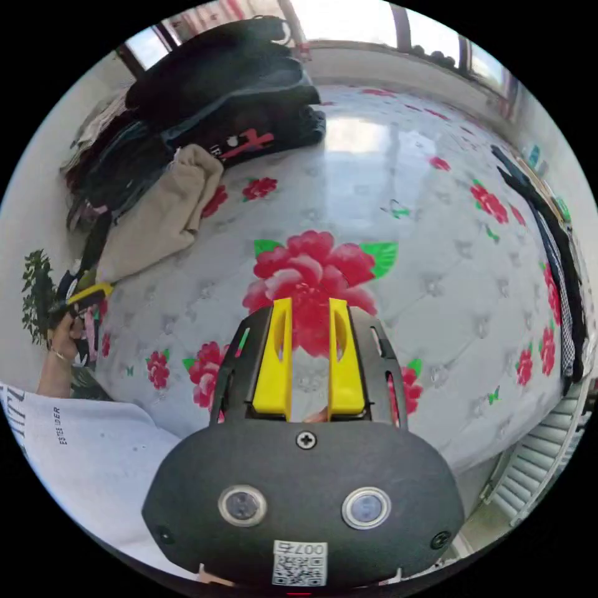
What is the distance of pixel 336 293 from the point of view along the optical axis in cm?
24.3

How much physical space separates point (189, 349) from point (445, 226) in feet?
1.693

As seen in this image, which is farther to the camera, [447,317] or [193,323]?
[193,323]

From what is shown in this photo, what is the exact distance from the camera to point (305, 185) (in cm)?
30.9

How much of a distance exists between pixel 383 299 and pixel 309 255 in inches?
5.07

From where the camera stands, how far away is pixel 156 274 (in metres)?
0.333

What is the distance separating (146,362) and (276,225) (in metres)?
0.398

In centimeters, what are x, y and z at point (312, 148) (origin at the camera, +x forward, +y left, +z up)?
(34.4, -3.1, 40.4)

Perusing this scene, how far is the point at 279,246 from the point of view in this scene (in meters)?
0.281

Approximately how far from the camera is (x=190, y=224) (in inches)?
12.54

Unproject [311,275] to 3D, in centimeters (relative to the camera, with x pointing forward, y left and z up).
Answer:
(25.8, -1.6, 4.5)

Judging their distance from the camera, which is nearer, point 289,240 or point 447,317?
point 447,317

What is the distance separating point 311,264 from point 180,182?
0.408 m

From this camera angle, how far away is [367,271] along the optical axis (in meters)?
0.243

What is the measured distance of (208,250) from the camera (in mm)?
312

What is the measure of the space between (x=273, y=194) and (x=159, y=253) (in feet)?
0.938

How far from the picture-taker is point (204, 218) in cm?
34.1

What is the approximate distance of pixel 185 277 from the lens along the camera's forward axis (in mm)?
308

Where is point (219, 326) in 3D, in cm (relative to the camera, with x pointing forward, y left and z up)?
(26.6, 13.2, -3.5)

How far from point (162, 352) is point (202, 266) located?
193 mm

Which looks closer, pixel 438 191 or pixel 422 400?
pixel 422 400
